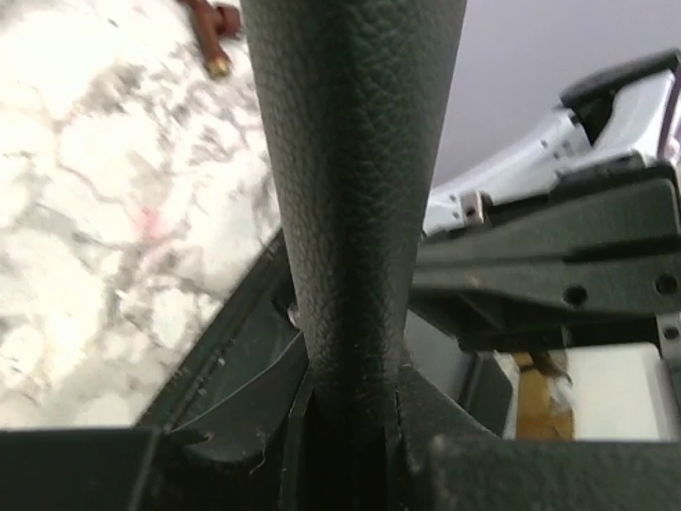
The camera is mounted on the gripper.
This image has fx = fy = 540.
Report the depth value at the point at (257,452). 2.5in
Work out how much farther the point at (78,344) lies from the camera than the point at (674,322) does. 7.3in
Tell me whether the point at (68,395) is closer to the camera than the point at (633,428). yes
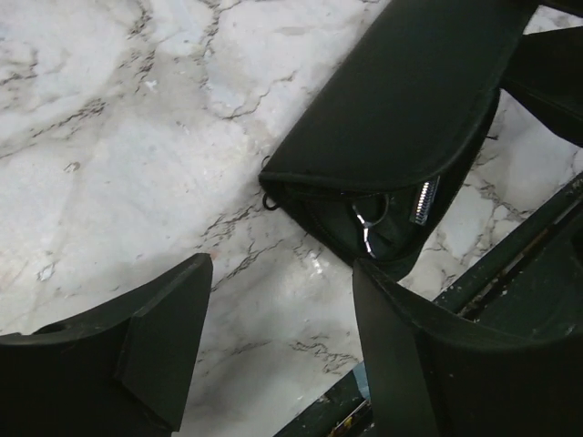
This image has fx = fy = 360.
Report the depth value at the point at (217,188). 6.8in
Work out how much farther the point at (73,218) lies from the camera than the point at (115,332) does. 3.0in
